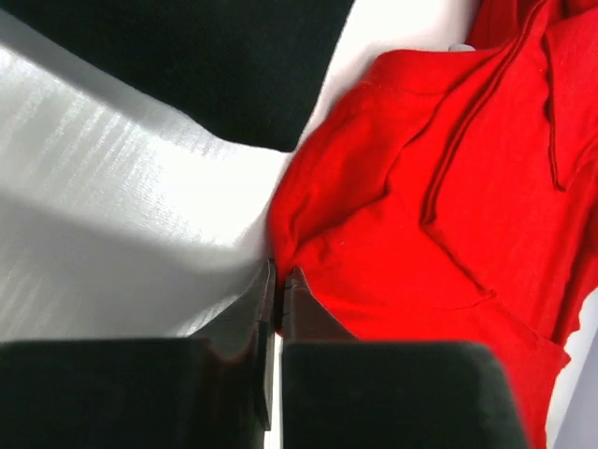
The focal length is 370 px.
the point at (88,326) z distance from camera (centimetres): 11.0
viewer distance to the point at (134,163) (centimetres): 10.9
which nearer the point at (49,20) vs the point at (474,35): point at (49,20)
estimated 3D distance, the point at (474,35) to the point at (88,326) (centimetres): 24.7
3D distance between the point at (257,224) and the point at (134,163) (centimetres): 5.0
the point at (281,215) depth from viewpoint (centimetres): 14.7
